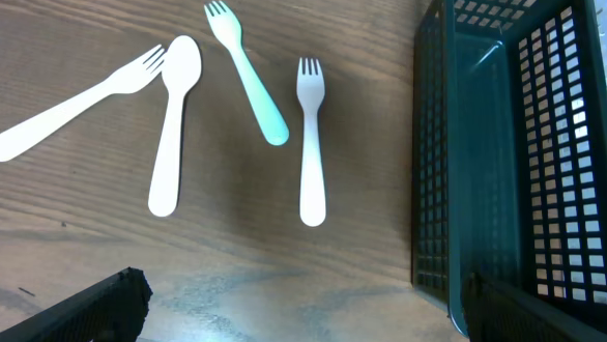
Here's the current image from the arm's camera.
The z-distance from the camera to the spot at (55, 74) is 0.290 m.
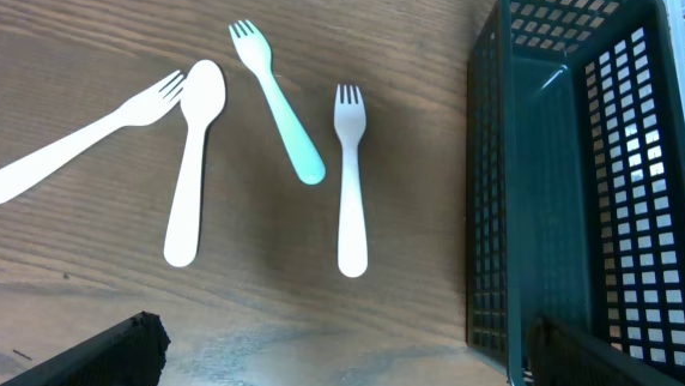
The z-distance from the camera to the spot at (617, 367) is 0.066 m.
